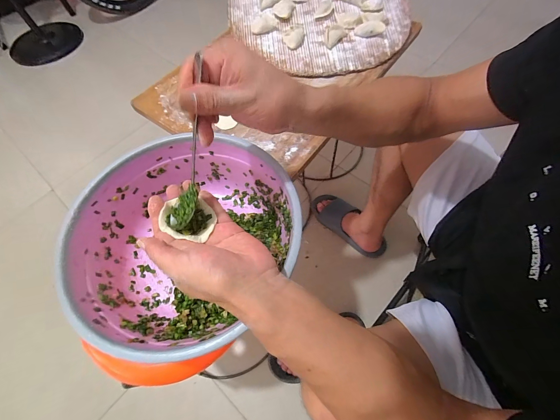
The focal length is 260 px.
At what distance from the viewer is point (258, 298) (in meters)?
0.226

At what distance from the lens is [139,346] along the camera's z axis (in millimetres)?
274

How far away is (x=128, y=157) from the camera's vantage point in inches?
14.62

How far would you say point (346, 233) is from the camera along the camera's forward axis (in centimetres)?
84.4

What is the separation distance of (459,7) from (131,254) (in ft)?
7.268

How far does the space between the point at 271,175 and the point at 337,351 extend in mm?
236

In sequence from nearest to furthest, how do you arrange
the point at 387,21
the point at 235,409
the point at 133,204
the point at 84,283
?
the point at 84,283 < the point at 133,204 < the point at 387,21 < the point at 235,409

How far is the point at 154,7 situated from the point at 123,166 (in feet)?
6.178

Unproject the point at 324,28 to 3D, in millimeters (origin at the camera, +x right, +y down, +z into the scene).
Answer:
(103, -417, 597)

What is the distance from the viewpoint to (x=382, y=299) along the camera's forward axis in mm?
777

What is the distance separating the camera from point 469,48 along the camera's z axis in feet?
4.509

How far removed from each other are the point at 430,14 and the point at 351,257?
1728 mm

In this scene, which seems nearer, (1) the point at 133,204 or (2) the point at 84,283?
(2) the point at 84,283

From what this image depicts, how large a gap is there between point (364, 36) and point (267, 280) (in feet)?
1.982

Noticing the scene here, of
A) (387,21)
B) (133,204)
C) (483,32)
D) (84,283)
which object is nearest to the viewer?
(84,283)

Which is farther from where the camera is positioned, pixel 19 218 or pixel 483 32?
pixel 483 32

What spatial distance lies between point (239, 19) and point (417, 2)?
170.3 centimetres

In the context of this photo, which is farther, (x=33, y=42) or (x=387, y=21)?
(x=33, y=42)

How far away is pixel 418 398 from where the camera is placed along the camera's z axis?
9.20 inches

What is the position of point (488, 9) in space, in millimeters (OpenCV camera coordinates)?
(1168, -1121, 1458)

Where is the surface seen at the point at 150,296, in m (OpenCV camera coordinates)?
(-0.190, 0.127, 0.383)

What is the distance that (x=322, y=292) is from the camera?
0.799 metres

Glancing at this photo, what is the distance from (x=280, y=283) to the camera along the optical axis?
24.3cm
